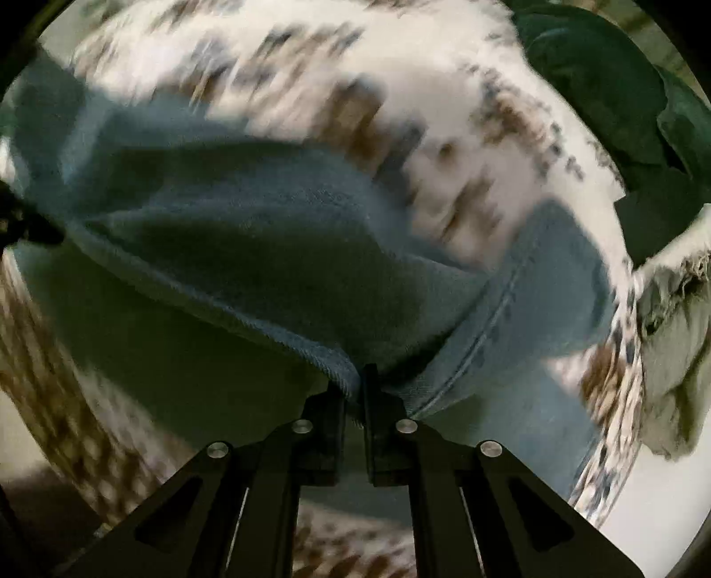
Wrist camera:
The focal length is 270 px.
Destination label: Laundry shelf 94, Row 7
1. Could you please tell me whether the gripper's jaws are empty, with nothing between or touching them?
No, they're at some fabric.
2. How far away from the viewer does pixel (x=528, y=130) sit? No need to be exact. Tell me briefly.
The depth is 20 cm.
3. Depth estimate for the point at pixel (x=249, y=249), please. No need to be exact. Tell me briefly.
It's about 13 cm away.
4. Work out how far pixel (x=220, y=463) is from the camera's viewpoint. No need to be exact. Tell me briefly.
Roughly 6 cm.
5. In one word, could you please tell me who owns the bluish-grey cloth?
Unknown
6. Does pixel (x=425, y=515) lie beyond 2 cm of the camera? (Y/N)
Y
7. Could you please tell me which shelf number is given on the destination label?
Shelf 94
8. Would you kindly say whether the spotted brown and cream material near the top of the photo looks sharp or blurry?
Rather blurry
